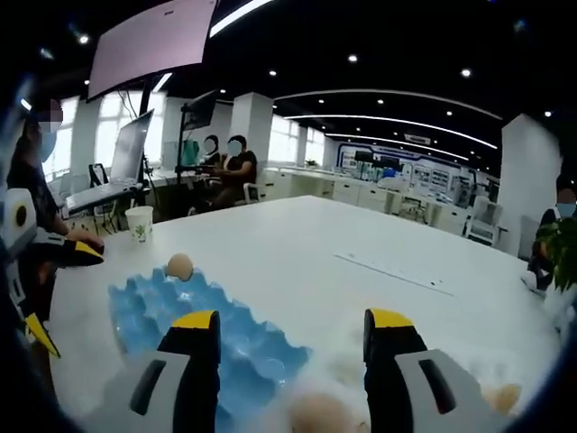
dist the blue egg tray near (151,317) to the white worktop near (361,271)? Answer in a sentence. My estimate is 35.9 cm.
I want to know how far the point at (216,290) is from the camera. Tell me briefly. Roughly 21.4 cm from the viewpoint.
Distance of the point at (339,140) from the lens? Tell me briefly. Roughly 568.9 cm from the viewpoint.
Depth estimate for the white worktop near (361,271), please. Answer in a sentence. The depth is 35.8 cm.
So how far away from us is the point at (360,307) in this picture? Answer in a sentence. The camera is 25.5 cm from the point at (360,307).
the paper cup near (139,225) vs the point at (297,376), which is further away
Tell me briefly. Looks like the paper cup near (139,225).
